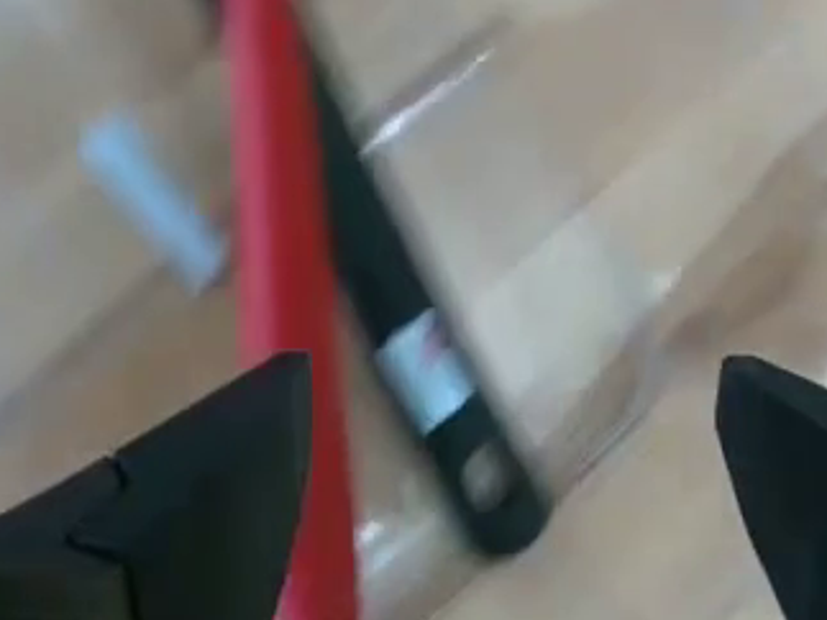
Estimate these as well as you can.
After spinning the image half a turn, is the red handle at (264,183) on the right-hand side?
yes
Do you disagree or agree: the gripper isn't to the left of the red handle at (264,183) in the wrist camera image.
agree
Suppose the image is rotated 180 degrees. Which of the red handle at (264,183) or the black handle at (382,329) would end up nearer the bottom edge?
the red handle
